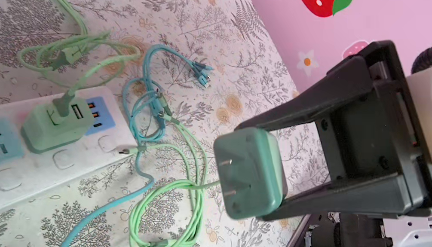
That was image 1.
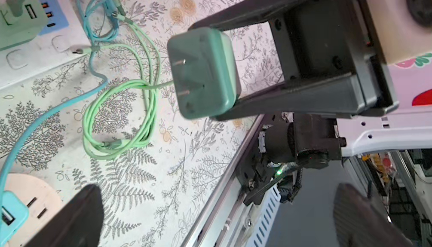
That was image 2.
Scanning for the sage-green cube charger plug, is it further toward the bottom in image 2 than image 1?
no
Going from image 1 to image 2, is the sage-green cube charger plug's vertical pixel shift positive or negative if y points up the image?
positive
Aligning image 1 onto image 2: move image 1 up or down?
up
